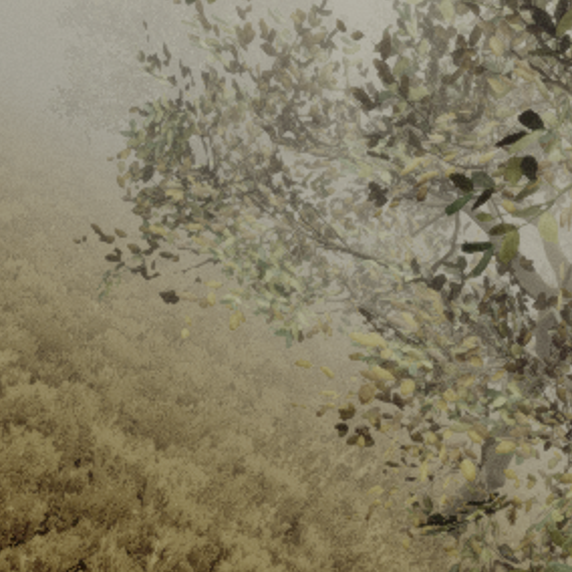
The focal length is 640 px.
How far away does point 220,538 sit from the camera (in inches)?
251

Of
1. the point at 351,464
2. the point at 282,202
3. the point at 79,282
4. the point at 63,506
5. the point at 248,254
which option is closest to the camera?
the point at 63,506

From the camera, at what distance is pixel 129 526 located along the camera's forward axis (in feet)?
19.6

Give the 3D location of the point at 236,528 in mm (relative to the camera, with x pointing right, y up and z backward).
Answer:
(-529, -2658, -6736)

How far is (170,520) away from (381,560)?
2.71 meters

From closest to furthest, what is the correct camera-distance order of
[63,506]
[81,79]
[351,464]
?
[63,506], [351,464], [81,79]

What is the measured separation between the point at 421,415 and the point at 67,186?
19.1 metres

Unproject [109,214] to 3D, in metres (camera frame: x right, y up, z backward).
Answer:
(-5.40, 2.04, -20.94)

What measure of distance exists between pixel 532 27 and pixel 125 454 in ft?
18.6

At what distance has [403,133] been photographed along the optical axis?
26.0ft

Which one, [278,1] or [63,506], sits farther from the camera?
[278,1]

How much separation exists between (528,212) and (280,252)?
4744 millimetres

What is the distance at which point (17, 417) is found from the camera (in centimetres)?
718

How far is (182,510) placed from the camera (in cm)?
644

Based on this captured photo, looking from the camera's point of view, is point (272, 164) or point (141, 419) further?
point (272, 164)

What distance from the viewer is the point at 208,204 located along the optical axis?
26.7 feet

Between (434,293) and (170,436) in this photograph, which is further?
(170,436)

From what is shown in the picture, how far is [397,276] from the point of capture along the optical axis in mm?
6599

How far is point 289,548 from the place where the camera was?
7135 mm

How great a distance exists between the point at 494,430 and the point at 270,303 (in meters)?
2.99
